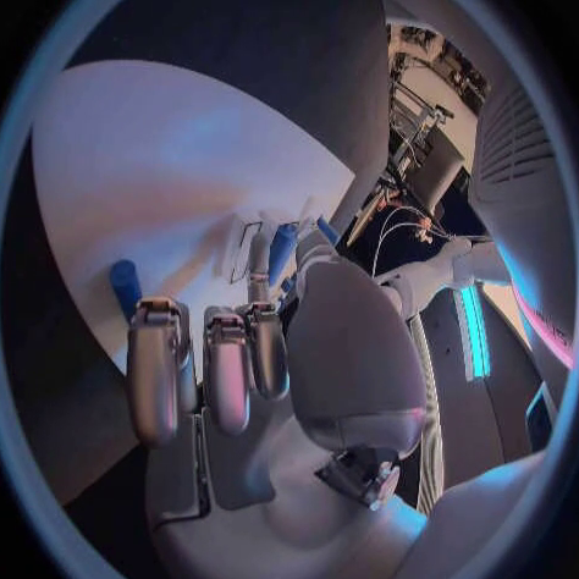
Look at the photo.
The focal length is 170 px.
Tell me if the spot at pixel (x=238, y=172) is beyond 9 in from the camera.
No
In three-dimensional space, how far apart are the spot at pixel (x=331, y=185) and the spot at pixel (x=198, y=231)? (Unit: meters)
0.196 m
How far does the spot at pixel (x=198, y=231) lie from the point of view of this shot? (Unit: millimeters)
93 mm
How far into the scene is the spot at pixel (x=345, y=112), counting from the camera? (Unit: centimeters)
12.9 cm
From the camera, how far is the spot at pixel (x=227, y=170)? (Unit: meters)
0.083 m
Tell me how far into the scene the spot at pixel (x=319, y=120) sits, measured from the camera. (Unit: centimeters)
11.2 cm
